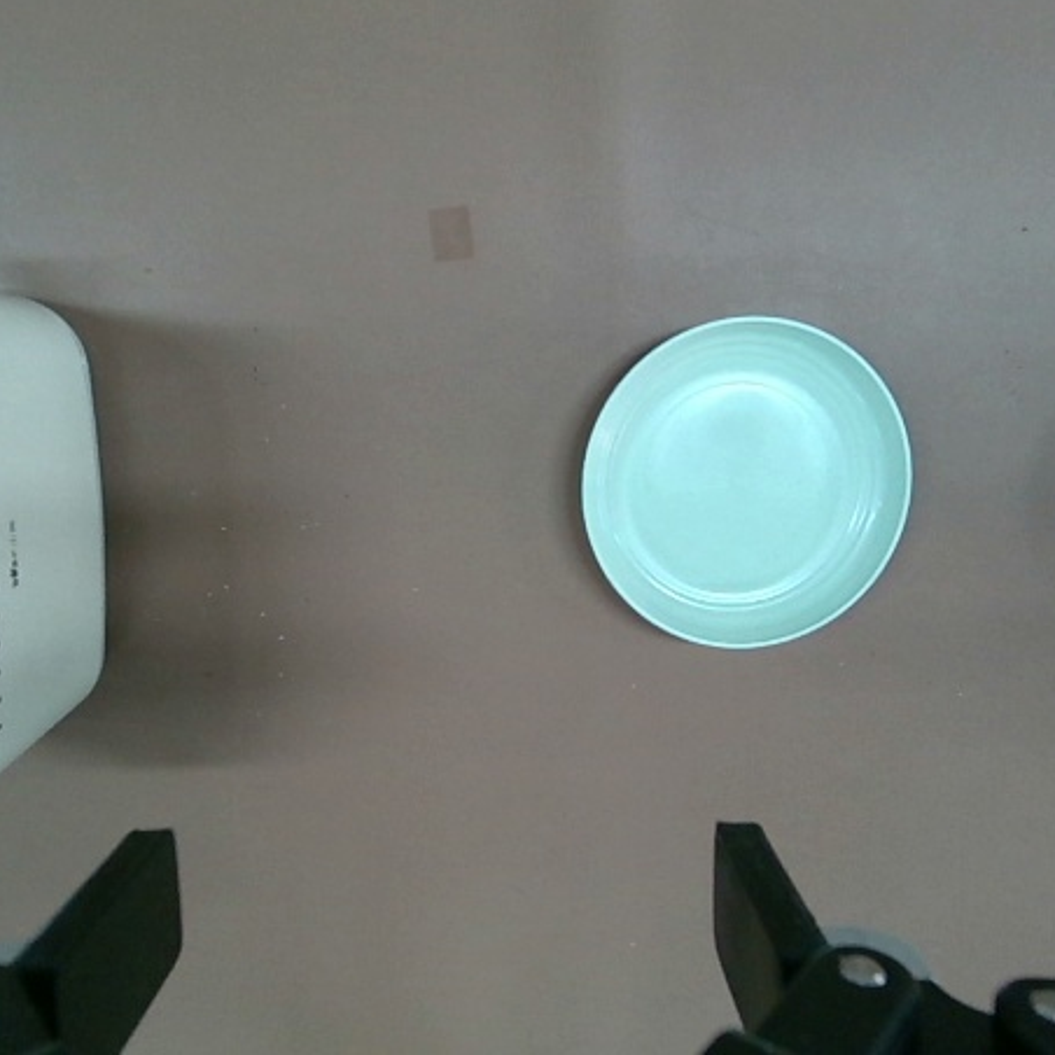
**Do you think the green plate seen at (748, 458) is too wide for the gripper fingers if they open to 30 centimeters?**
No

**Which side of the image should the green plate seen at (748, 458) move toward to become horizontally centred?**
left

